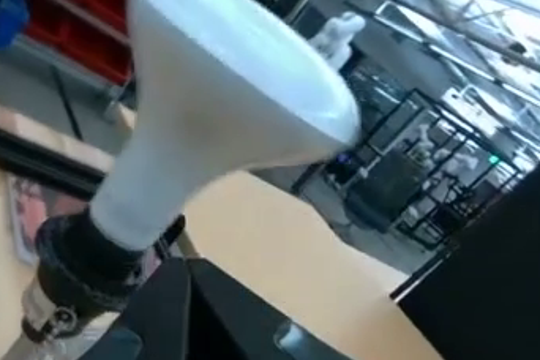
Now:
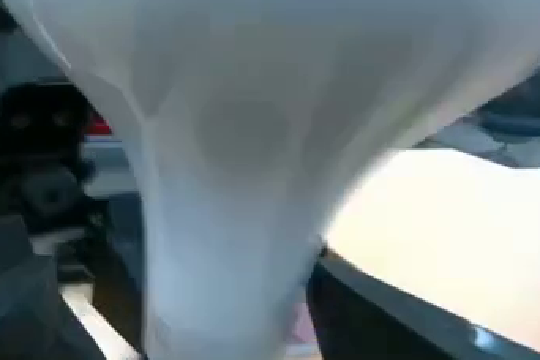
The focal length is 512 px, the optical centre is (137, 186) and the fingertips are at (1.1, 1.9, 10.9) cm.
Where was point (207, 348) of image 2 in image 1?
[128, 216]
